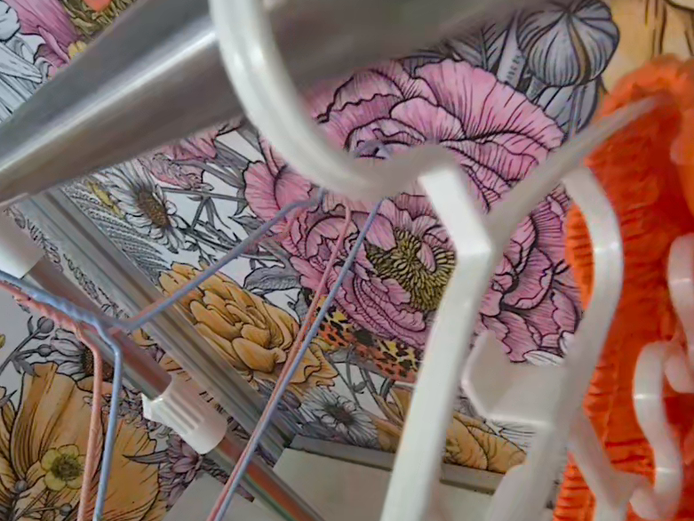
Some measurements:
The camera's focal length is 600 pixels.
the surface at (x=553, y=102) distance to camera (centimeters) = 36
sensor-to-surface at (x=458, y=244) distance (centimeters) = 10
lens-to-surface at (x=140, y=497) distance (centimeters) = 83
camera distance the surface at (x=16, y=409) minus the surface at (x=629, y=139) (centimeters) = 58
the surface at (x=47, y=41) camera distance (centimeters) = 59
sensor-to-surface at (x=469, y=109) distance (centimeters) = 39
